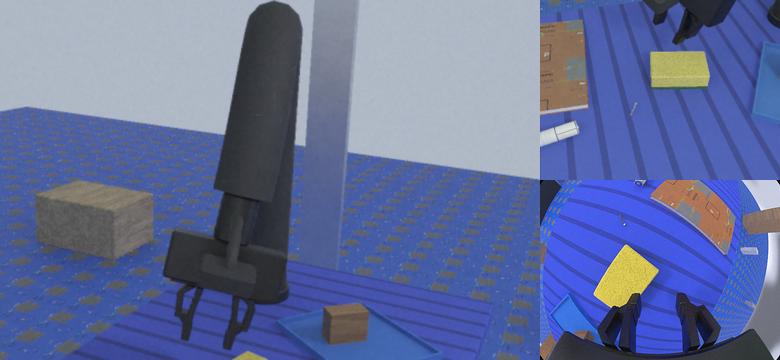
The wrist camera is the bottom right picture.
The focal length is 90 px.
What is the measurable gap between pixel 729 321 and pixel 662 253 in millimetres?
2368

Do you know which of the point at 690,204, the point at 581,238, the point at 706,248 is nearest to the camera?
the point at 581,238

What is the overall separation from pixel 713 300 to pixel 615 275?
0.826 feet

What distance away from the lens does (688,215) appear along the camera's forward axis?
16.0cm

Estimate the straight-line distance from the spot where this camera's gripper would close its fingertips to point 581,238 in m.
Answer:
0.19

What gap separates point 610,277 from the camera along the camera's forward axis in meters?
0.12

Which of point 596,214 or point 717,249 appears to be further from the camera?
point 717,249

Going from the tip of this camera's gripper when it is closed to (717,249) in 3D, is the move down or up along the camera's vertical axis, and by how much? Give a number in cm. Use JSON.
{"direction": "up", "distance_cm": 9.2}

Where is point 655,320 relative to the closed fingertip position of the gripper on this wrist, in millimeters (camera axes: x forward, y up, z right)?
(78, -79, -8)

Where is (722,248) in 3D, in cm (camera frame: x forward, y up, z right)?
(19.1, 5.6, 15.9)

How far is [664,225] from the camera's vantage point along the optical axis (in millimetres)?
164

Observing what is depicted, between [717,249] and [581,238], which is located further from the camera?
[717,249]

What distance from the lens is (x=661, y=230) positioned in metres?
0.17

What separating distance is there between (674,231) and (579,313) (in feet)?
0.95

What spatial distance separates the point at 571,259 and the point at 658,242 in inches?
7.45

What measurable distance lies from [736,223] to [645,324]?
0.43m

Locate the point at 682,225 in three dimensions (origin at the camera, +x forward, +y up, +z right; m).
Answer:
(0.172, 0.094, 0.047)

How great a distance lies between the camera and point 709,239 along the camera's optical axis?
0.624ft

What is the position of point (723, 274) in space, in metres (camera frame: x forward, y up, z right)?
(0.218, -0.013, 0.180)

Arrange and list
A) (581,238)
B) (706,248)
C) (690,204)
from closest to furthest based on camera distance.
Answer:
(581,238) < (690,204) < (706,248)

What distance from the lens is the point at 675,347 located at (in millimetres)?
221

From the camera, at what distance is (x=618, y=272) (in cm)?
12.6

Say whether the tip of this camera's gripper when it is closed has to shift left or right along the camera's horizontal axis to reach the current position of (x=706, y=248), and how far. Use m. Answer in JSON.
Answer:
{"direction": "right", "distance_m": 0.110}

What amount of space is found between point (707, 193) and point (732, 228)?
13.0 cm

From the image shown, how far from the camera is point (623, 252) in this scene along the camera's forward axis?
124mm

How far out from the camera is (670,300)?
0.19 metres
